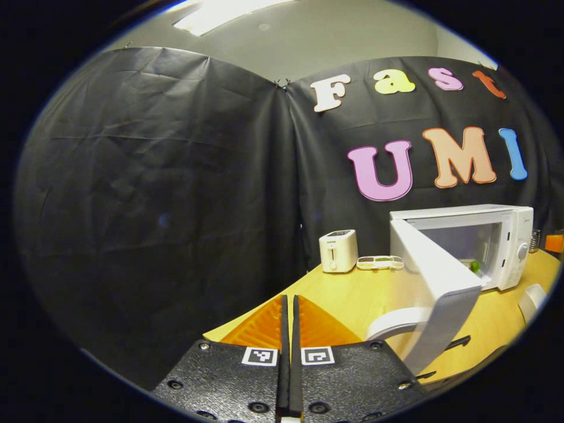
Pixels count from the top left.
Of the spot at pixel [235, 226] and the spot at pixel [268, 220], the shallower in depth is the spot at pixel [235, 226].
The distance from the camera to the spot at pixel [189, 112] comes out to 0.531 m.
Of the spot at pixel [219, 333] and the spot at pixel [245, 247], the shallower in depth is the spot at pixel [219, 333].
